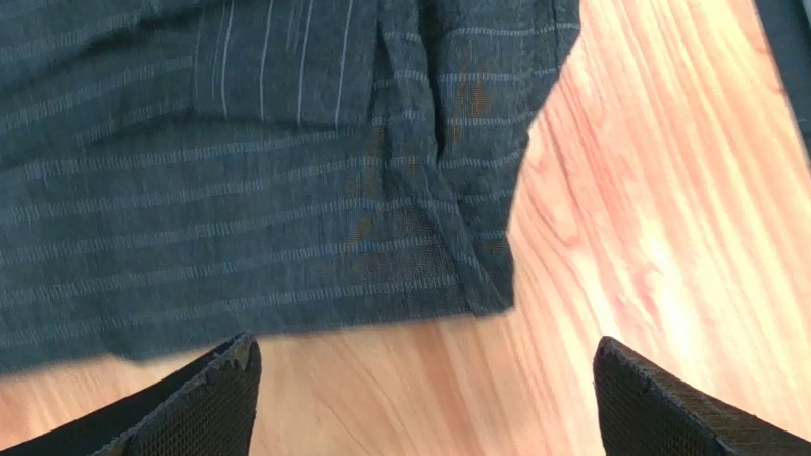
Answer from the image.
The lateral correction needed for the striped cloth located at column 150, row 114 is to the left.
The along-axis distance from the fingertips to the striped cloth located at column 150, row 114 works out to 7.7 centimeters.
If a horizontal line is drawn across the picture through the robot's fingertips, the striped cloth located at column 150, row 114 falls above it.
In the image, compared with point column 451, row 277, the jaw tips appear lower.
